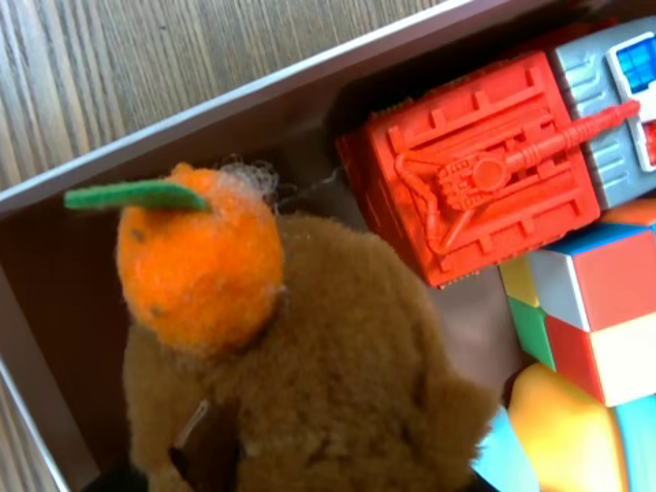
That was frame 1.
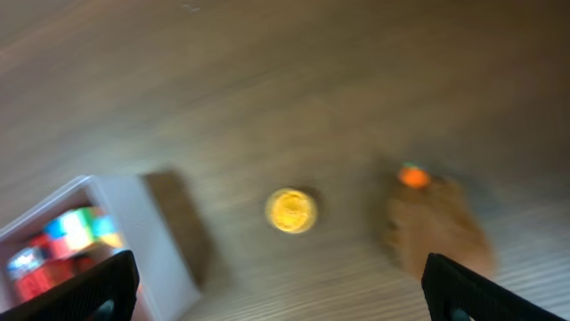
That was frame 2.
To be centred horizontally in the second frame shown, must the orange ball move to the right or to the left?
left
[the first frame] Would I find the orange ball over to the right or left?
left
